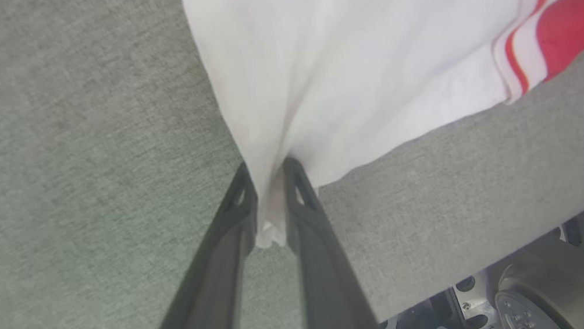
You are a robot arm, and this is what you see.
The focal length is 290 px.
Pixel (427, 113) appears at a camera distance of 11.5 cm.
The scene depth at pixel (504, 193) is 13.8 cm.
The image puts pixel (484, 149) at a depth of 12.7 cm.
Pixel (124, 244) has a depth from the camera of 11.5 cm.
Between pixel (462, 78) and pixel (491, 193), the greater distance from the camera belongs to pixel (491, 193).
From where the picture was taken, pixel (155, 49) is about 9.6 cm away.
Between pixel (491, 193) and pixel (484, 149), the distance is 2.4 cm.
